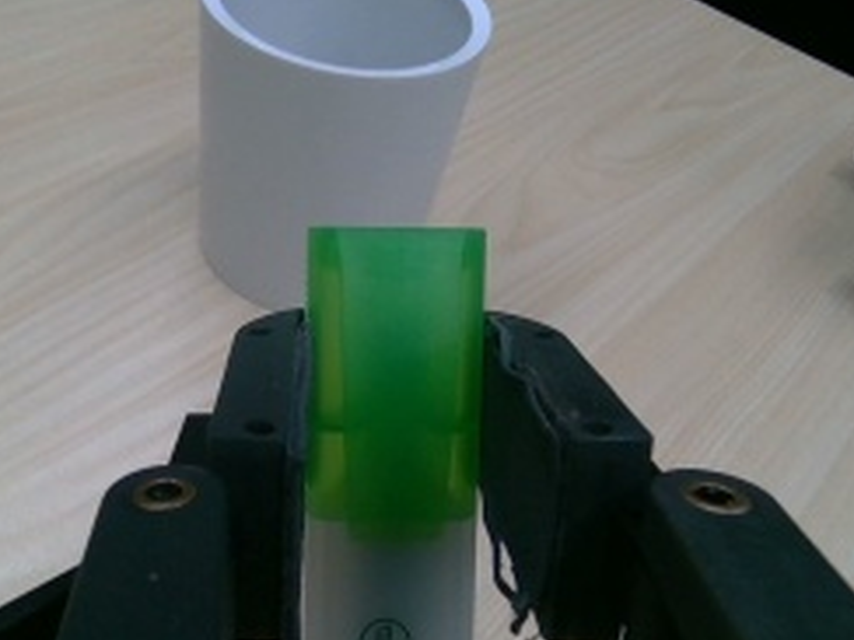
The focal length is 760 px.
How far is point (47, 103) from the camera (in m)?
0.32
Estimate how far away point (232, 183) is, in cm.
23.6
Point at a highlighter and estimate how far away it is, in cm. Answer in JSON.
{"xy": [393, 278], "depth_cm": 9.2}
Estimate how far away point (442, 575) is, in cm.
9.6
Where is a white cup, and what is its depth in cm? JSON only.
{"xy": [348, 29], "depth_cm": 26.5}
